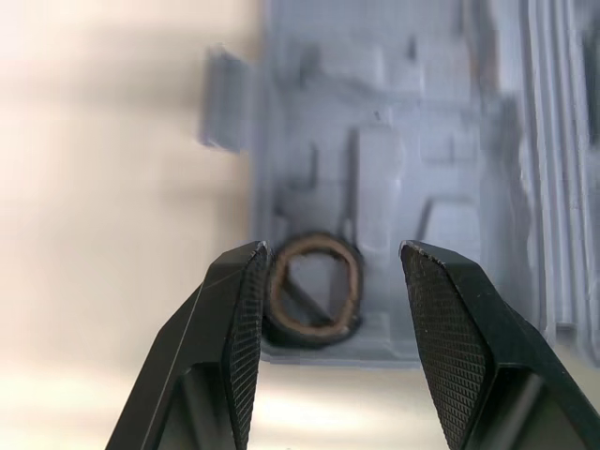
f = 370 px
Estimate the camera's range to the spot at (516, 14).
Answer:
6.4 in
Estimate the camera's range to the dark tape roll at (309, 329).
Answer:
5.7 in
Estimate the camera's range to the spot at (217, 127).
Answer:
5.6 in
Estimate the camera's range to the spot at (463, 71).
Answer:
6.6 in
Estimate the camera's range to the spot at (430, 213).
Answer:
6.2 in
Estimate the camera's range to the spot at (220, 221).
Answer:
6.3 in
